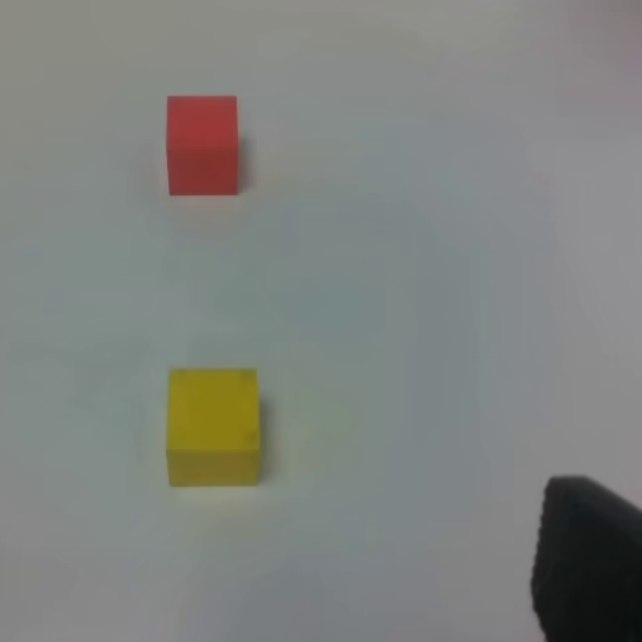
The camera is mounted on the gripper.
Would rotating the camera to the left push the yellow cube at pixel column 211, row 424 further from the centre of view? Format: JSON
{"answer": "no"}
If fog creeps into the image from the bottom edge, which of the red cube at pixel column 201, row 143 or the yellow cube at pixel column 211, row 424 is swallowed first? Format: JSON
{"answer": "the yellow cube"}
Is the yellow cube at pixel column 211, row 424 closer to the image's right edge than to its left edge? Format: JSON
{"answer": "no"}
